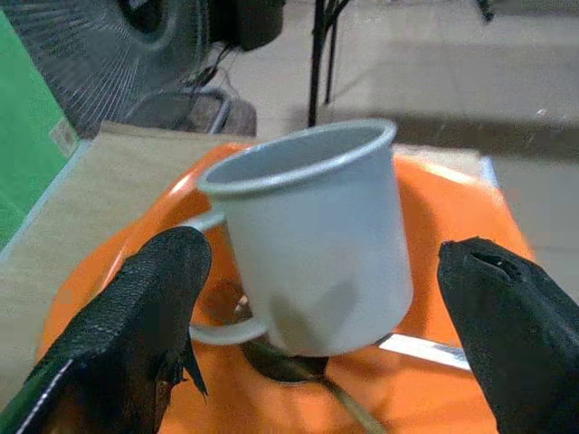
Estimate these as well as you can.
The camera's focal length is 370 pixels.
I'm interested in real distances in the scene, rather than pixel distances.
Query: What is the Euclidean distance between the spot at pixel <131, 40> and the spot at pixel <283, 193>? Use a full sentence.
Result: In the real scene, the spot at pixel <131, 40> and the spot at pixel <283, 193> are separated by 49.6 centimeters, point to point.
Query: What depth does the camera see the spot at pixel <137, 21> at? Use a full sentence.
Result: The depth of the spot at pixel <137, 21> is 51.4 centimeters.
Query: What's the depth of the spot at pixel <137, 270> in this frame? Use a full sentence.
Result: The photo places the spot at pixel <137, 270> at a depth of 7.4 centimeters.
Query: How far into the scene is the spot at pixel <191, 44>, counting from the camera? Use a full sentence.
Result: The distance between the lens and the spot at pixel <191, 44> is 66.9 centimeters.
